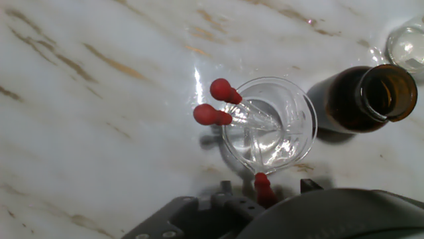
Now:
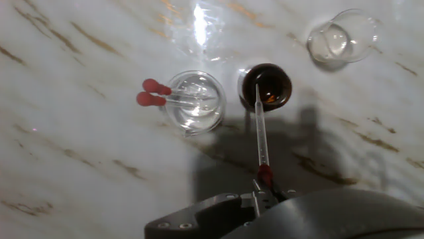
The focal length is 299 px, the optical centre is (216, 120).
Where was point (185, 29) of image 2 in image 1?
[231, 45]
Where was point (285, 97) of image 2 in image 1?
[406, 105]
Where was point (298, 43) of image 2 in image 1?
[373, 50]
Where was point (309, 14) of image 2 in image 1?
[382, 16]
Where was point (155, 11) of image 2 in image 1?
[191, 24]
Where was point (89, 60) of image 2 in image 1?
[108, 89]
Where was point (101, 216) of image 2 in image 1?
out of view
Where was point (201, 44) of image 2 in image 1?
[251, 60]
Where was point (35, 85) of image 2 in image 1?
[34, 127]
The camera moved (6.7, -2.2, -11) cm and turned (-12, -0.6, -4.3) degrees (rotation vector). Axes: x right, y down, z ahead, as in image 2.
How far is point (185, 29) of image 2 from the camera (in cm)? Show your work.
In image 1: (231, 45)
Lens distortion: small
With the camera's turn undone = (231, 45) rotated by (12, 0.6, 4.3) degrees = (244, -25)
Parallax in x = 244 - 185 = 59 px
Pixels from centre = 244 - 216 = 28 px
Depth = (focal length · move right - pixels from centre · move ahead) / parallax = (299 · 6.7 - 28 · (-11)) / 59 = (2003.3 - (-308)) / 59 = 2311.3 / 59 = 39.2 cm
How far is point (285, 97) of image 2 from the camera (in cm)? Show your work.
In image 1: (406, 105)
Lens distortion: small
With the camera's turn undone = (406, 105) rotated by (12, 0.6, 4.3) degrees = (419, 56)
Parallax in x = 419 - 285 = 134 px
Pixels from centre = 419 - 216 = 203 px
Depth = (focal length · move right - pixels from centre · move ahead) / parallax = (299 · 6.7 - 203 · (-11)) / 134 = (2003.3 - (-2233)) / 134 = 4236.3 / 134 = 31.6 cm
